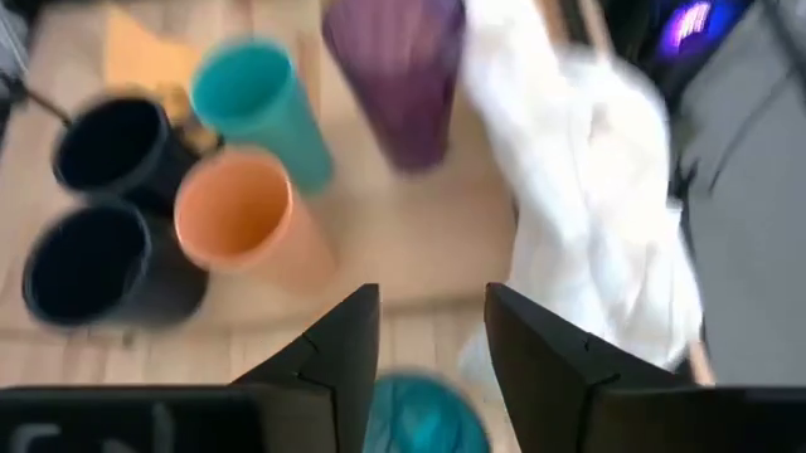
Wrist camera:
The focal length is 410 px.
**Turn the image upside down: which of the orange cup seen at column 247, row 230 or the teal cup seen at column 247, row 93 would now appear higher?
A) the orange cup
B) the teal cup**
A)

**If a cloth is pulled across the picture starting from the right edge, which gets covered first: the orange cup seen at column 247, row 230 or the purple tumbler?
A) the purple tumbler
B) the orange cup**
A)

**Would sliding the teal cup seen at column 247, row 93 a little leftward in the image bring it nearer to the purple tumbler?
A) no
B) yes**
A)

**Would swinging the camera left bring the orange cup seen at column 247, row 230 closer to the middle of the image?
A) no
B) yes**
B)

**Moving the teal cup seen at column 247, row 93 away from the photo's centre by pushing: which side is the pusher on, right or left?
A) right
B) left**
A)

